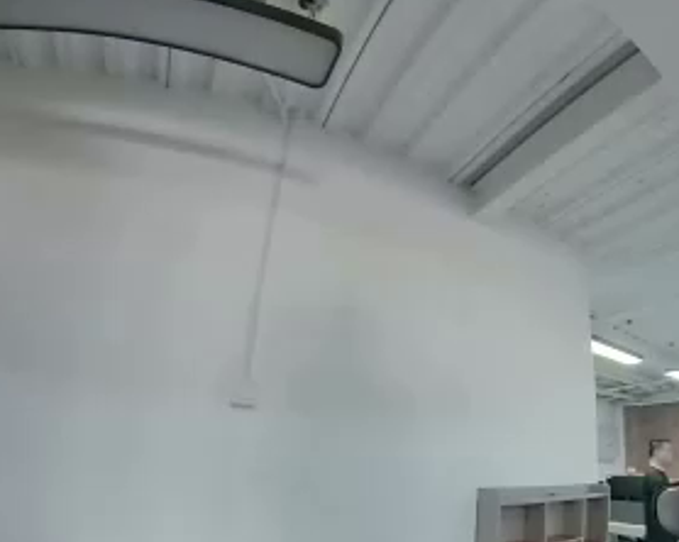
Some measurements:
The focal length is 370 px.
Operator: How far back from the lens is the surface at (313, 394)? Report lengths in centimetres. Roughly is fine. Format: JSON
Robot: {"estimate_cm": 108}
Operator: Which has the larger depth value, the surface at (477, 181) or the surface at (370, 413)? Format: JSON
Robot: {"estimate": "surface at (477, 181)"}
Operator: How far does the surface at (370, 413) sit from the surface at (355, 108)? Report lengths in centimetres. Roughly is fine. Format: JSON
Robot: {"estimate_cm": 120}
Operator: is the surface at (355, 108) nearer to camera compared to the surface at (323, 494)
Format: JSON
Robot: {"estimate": false}
